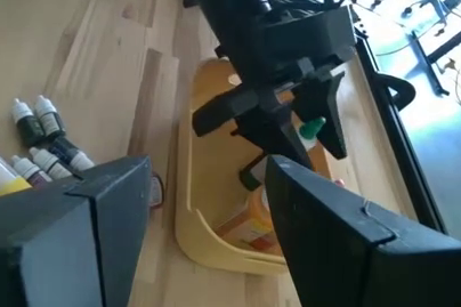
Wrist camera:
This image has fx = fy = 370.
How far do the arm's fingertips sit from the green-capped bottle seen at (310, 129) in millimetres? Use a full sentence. Measured from the fingertips, the green-capped bottle seen at (310, 129) is 268 mm away.
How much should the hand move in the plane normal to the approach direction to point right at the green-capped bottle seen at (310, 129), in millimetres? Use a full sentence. Aligning the claw with the green-capped bottle seen at (310, 129) in the gripper frame takes 114 mm right and 90 mm down.
